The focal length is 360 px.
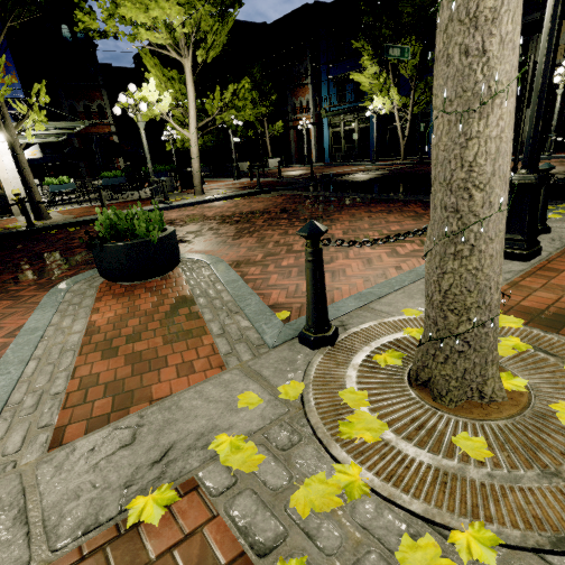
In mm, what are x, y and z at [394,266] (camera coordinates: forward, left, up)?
(4550, -1410, 190)

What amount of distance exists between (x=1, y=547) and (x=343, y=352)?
6.43ft

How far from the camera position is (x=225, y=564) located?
1.24 meters

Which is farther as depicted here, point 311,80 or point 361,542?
point 311,80

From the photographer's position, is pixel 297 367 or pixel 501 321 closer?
pixel 297 367

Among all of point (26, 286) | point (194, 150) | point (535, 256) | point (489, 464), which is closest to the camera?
point (489, 464)

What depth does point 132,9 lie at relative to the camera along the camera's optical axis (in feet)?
34.8

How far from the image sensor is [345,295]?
379 centimetres

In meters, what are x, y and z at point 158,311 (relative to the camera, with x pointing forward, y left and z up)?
(3.56, 1.23, -0.30)

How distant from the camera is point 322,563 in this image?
46.8 inches

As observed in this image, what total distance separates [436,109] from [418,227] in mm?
5168

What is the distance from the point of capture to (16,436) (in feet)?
6.40

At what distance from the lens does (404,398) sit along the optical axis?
194 centimetres

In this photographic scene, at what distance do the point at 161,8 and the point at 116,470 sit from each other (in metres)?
12.8

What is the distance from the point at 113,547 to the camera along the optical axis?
1337 mm

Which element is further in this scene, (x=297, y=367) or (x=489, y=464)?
(x=297, y=367)

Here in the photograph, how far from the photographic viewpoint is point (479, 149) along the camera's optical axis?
1.50 m

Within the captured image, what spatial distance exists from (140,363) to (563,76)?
811 inches

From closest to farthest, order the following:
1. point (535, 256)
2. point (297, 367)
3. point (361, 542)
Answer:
1. point (361, 542)
2. point (297, 367)
3. point (535, 256)

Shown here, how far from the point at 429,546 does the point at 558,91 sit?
67.7ft

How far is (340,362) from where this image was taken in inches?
91.8

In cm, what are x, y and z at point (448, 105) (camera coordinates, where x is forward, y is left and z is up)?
(152, -68, 72)

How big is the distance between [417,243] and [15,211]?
1455 cm
